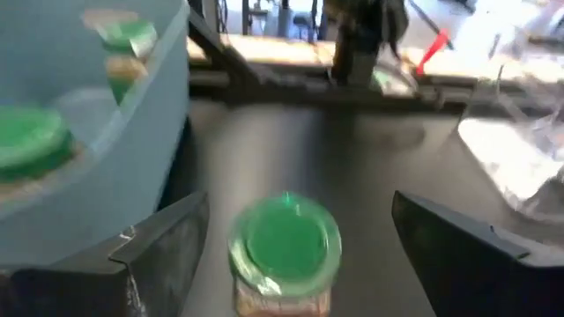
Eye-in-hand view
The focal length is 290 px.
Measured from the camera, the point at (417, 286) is 21 centimetres away.
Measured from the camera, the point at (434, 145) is 33 centimetres away.
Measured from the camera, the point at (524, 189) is 28 centimetres away.
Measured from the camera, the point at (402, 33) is 33 centimetres away.
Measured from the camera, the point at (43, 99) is 31 centimetres away.
